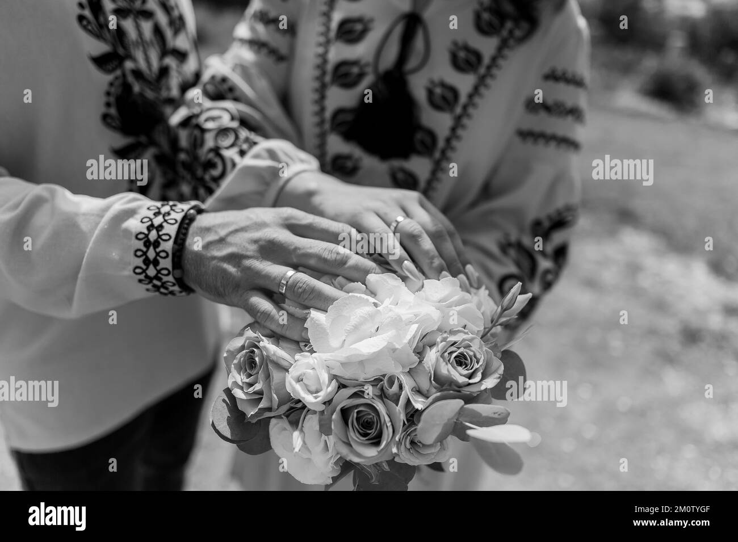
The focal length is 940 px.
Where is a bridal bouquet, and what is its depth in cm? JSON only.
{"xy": [377, 384], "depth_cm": 75.6}
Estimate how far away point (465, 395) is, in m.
0.75
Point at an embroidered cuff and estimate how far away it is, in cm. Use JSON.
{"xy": [159, 246], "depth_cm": 83.0}
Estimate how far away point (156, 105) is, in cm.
96.7
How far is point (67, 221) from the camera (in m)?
0.83
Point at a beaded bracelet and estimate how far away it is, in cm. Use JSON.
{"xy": [181, 246], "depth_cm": 83.8}
